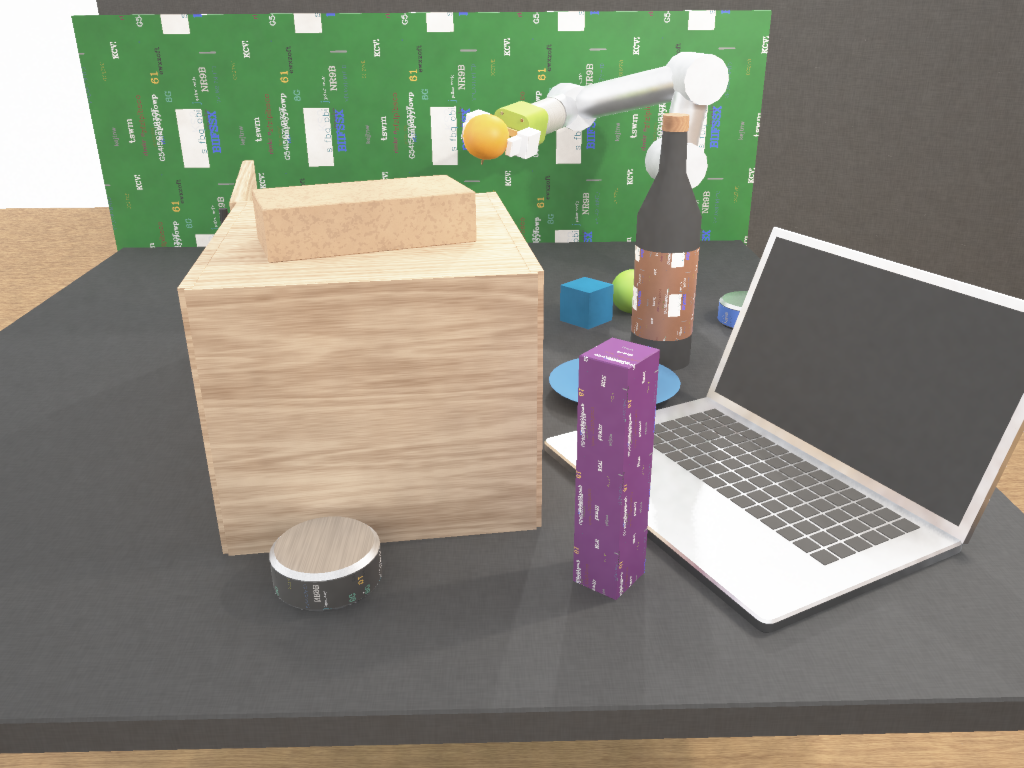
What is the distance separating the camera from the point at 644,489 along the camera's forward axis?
2.141 ft

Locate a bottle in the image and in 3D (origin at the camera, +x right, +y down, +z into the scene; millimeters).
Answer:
(667,253), at (182, -152, 1006)

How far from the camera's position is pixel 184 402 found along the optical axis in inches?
39.11

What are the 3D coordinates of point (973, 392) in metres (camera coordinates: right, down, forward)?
(0.386, 0.007, 0.720)

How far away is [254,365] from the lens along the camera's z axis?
65.5cm

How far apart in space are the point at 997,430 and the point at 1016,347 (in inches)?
2.71

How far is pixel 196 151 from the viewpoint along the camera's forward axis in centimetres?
155.0

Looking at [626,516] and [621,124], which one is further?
[621,124]

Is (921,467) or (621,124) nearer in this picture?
(921,467)

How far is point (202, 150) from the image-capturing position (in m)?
1.55

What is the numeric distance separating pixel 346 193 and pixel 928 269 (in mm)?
3410

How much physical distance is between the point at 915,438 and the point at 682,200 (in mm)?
384

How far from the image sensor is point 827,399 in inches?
32.99

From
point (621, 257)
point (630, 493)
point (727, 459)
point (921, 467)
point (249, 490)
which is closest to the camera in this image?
point (630, 493)

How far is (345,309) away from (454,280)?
0.278ft

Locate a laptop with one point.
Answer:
[836, 432]

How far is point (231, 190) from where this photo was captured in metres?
1.58

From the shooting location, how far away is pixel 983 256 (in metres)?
3.45

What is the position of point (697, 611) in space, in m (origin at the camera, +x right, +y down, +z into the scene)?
(0.140, 0.172, 0.650)
